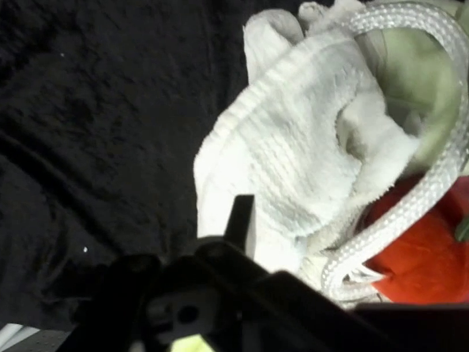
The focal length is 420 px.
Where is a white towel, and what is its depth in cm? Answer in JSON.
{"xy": [307, 148], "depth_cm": 23.0}
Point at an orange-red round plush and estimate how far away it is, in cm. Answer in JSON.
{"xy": [430, 265], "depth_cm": 23.6}
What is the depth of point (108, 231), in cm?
42.9
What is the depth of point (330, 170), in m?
0.229
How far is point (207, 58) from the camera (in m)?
0.333
